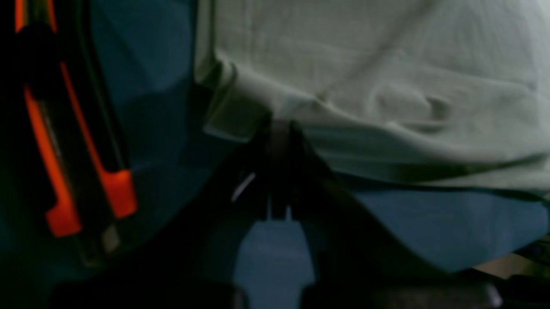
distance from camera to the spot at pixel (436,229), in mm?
About 188 millimeters.

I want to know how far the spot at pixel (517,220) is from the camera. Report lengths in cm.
About 23.2 centimeters.

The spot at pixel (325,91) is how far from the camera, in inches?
About 5.6 inches.

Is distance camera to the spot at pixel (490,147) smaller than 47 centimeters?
Yes.

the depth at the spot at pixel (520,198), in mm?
About 232 millimeters.

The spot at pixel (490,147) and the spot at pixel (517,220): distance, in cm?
About 9.9 centimeters.

